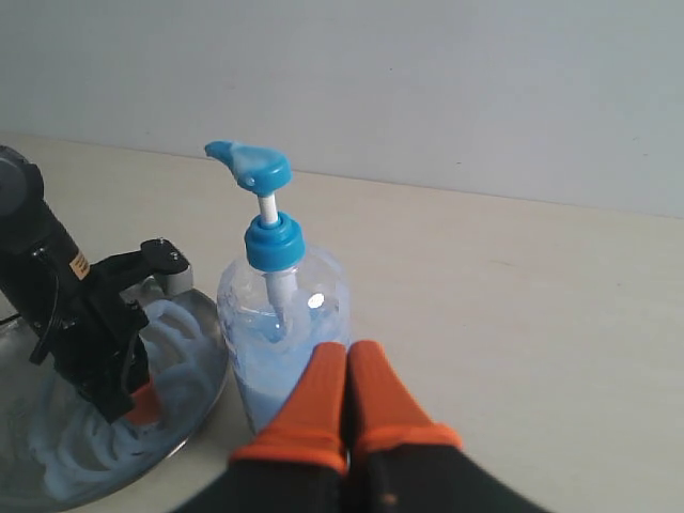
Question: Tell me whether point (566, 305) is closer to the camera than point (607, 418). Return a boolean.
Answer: false

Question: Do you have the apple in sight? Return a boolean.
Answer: false

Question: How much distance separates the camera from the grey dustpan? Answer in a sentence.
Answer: I'd need a view that shows the grey dustpan, and this one doesn't.

